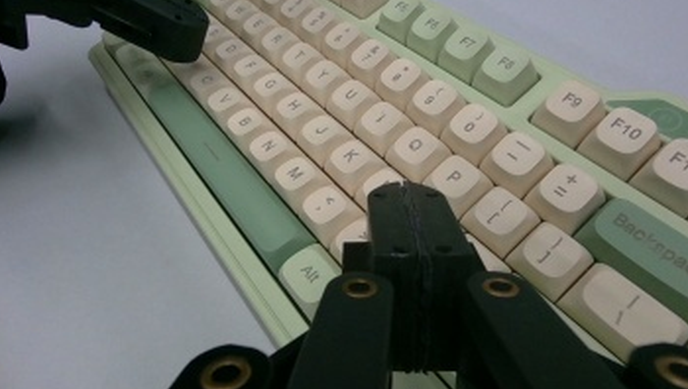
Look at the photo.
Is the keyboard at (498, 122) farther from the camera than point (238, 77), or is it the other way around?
Point (238, 77).
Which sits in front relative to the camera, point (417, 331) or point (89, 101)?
Point (417, 331).
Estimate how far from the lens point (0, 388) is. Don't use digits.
Seventeen centimetres.
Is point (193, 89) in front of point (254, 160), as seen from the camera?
No.
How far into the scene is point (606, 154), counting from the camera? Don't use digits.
Thirteen centimetres.
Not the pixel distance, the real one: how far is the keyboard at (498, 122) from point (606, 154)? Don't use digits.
Three centimetres.
